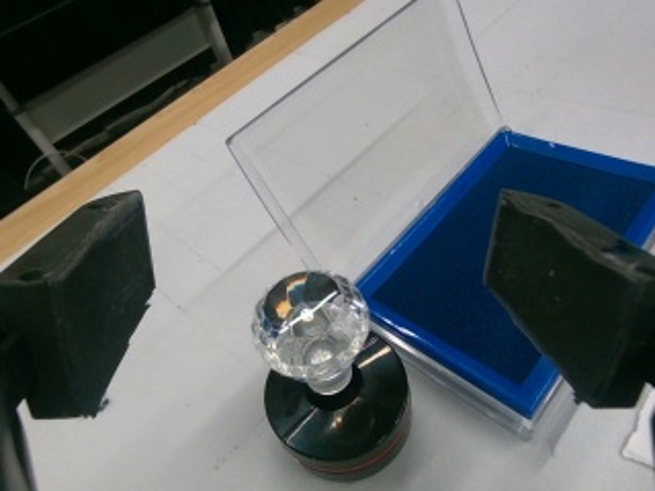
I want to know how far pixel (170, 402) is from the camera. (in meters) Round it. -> ~0.20 meters
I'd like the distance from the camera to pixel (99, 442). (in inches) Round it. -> ~7 inches
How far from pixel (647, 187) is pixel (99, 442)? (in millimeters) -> ~265 millimeters
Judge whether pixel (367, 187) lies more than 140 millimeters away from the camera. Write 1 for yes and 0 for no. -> 1
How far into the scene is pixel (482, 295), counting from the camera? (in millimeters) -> ~183 millimeters
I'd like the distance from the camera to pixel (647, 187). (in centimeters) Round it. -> ~20 centimeters
